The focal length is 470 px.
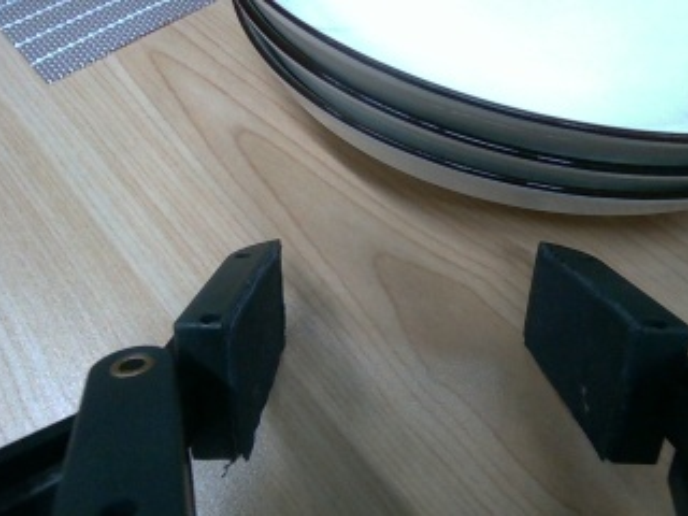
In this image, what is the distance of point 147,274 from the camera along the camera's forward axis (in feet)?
0.384

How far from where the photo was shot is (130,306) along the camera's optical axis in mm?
113

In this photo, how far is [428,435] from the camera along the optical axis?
9.6cm

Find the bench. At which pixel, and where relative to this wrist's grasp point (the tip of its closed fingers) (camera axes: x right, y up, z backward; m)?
[67,216], offset (-0.086, 0.018, -0.015)

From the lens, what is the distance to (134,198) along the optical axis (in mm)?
129

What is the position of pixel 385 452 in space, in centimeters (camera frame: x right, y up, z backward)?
(0.9, -3.9, -9.4)

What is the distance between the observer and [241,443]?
0.231ft

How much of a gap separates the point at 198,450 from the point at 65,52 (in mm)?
152

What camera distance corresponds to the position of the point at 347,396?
10.0cm

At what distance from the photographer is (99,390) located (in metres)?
0.061

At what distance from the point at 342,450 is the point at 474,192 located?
0.060 metres

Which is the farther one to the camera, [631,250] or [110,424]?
[631,250]

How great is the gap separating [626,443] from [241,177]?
0.352 feet

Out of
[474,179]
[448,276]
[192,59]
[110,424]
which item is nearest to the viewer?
[110,424]

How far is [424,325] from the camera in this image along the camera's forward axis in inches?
4.23

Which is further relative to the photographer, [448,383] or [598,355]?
[448,383]

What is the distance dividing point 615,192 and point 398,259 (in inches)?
1.97

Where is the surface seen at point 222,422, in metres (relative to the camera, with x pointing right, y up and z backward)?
(-0.018, -0.024, -0.069)
